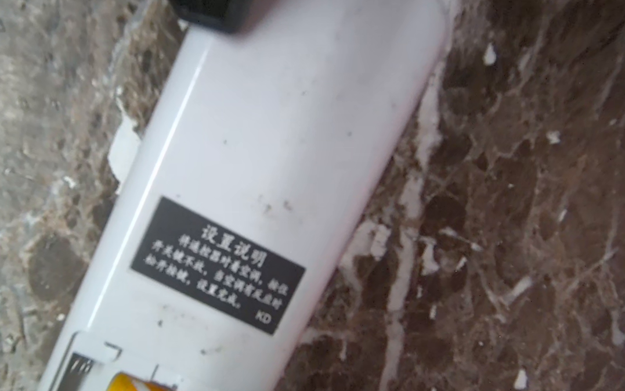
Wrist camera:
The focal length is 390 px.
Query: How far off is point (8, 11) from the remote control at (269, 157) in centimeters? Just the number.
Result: 7.1
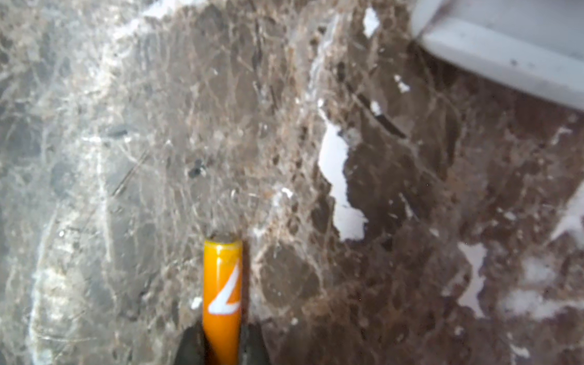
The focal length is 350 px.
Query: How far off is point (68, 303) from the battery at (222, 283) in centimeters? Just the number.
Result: 4.7
